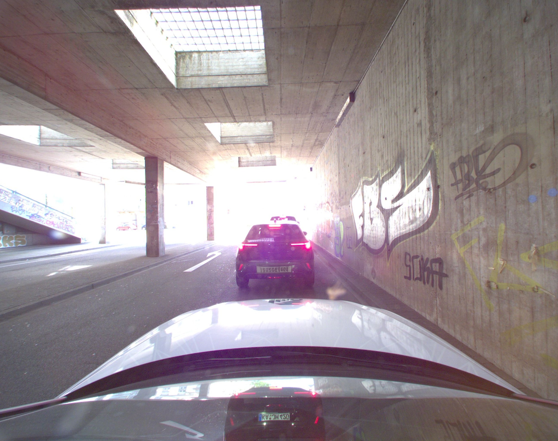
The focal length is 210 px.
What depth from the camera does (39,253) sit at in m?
11.0

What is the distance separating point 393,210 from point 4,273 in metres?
11.6

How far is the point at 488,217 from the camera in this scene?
82.1 inches

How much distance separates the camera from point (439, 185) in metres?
2.69

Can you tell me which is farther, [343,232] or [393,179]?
[343,232]

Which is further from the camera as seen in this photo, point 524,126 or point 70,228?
point 70,228

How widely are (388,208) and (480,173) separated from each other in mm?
1871

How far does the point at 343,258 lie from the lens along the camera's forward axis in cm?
708

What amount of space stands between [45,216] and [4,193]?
2298 mm

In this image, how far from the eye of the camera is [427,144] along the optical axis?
291cm

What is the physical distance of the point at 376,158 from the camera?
4474mm

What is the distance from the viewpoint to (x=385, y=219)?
4137mm

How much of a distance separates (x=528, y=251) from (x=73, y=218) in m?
24.3

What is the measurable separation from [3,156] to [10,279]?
27.9 feet

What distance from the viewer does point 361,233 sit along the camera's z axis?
5438mm

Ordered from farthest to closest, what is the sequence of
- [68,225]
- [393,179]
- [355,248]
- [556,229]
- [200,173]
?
[68,225] > [200,173] > [355,248] > [393,179] > [556,229]

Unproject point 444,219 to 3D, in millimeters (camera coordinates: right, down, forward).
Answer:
(2038, 4, 2642)

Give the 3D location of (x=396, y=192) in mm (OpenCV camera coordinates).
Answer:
(2024, -470, 3734)

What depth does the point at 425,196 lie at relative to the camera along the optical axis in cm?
297

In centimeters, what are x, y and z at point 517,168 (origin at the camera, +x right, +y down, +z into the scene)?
(204, -43, 181)

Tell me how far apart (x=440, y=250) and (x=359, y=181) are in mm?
3091

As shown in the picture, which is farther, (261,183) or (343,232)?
(261,183)

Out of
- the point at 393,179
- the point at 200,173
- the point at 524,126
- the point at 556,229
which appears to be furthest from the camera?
the point at 200,173
